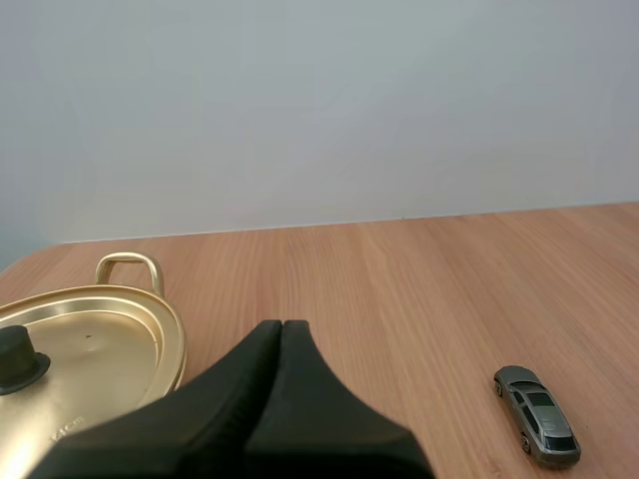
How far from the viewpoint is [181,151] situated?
448 millimetres

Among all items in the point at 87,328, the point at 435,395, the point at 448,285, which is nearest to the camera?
the point at 87,328

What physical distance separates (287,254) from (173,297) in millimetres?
129

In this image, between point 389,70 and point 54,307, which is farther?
point 389,70

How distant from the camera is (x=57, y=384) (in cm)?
20.1

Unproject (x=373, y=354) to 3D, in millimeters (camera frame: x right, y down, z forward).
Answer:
(37, 91, 304)

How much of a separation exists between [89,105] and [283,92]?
0.21m

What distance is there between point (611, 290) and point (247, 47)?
425 mm

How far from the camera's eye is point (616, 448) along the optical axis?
0.23 metres

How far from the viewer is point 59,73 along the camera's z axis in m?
0.40

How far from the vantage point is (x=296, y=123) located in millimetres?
442

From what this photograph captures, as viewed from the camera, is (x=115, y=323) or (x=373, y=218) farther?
(x=373, y=218)

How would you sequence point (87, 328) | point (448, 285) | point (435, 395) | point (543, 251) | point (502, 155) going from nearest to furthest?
point (87, 328), point (435, 395), point (448, 285), point (543, 251), point (502, 155)

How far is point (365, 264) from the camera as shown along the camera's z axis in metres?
0.41

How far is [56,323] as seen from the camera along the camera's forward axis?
24.6cm

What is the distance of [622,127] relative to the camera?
18.77 inches

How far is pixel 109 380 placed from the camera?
0.20m

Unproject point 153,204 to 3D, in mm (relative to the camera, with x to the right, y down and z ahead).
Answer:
(-215, -43, 481)

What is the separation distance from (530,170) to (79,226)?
58.1 centimetres

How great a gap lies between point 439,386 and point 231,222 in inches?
13.08

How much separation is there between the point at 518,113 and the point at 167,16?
39.8cm

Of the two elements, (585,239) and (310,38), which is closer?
(310,38)

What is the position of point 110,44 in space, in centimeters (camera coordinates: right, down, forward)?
(-21.7, -19.5, 38.5)
